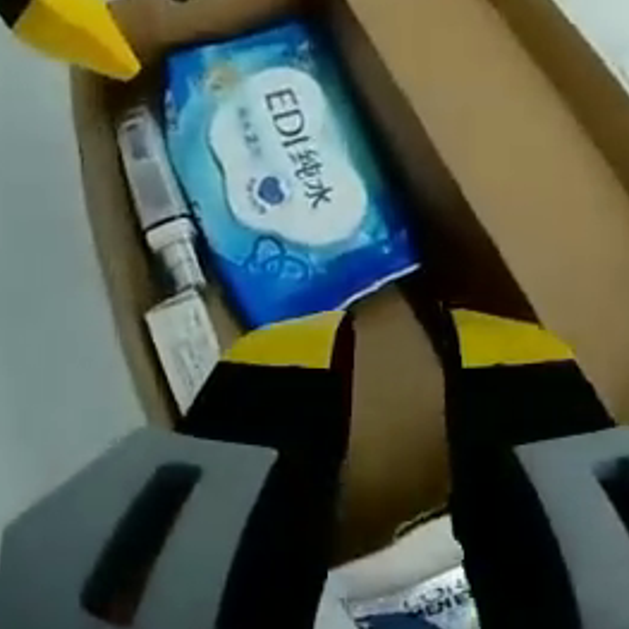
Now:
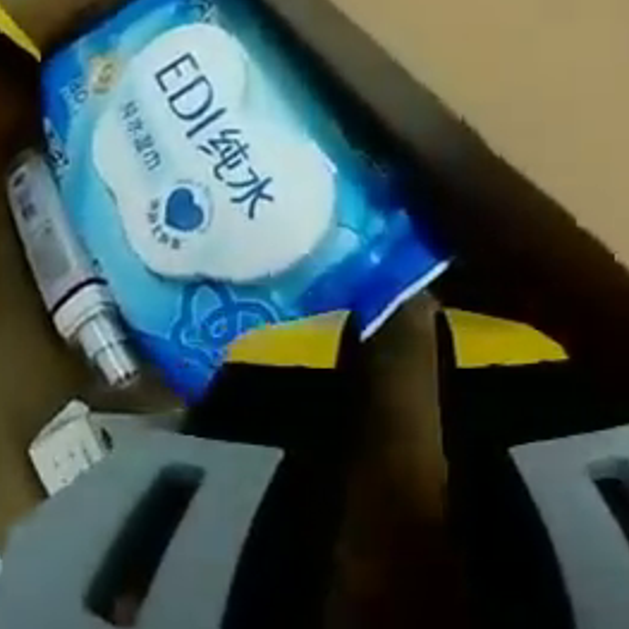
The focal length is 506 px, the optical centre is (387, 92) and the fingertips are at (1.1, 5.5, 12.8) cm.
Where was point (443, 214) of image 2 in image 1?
[423, 236]
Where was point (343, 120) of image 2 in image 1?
[379, 165]
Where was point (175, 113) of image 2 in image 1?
[277, 127]
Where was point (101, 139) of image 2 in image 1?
[218, 126]
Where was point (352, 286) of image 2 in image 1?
[363, 263]
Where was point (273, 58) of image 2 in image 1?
[345, 111]
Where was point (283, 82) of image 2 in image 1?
[349, 130]
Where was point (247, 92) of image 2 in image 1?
[325, 128]
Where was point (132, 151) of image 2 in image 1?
[242, 142]
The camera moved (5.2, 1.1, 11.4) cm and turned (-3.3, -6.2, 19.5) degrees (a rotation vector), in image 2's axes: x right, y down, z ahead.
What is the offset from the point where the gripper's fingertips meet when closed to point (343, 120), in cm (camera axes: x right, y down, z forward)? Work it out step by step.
In image 1: (379, 165)
Lens distortion: small
Corrected for the turn = (379, 165) rotated by (3.3, 6.2, -19.5) degrees = (453, 126)
Parallax in x = 453 − 343 = 110 px
Pixels from centre = 453 − 387 = 66 px
Depth = (focal length × move right − pixels from centre × move ahead) ÷ parallax = (506 × 5.2 − 66 × 11.4) ÷ 110 = (2631.2 − 752.4) ÷ 110 = 1878.8 ÷ 110 = 17.1 cm
Right of the camera = (x − centre x) × depth ÷ focal length = (343 − 387) × 17.1 ÷ 506 = -1.5 cm
Down from the camera = (y − centre y) × depth ÷ focal length = (120 − 92) × 17.1 ÷ 506 = 0.9 cm
Offset = (right, down, depth) − fingertips = (-1.5, 0.9, 17.1) − (1.1, 5.5, 12.8) = (-2.6, -4.6, 4.3) cm
Between the fingers? no
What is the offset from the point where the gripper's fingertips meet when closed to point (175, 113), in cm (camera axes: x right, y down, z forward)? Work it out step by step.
In image 1: (277, 127)
Lens distortion: large, but it has little effect on this depth
Corrected for the turn = (277, 127) rotated by (3.3, 6.2, -19.5) degrees = (345, 123)
Parallax in x = 345 − 175 = 170 px
Pixels from centre = 345 − 387 = -42 px
Depth = (focal length × move right − pixels from centre × move ahead) ÷ parallax = (506 × 5.2 − (-42) × 11.4) ÷ 170 = (2631.2 − (-478.8)) ÷ 170 = 3110 ÷ 170 = 18.3 cm
Right of the camera ≈ -8.2 cm
Down from the camera ≈ 0.8 cm
Offset = (right, down, depth) − fingertips = (-8.2, 0.8, 18.3) − (1.1, 5.5, 12.8) = (-9.3, -4.7, 5.5) cm
Between the fingers? no
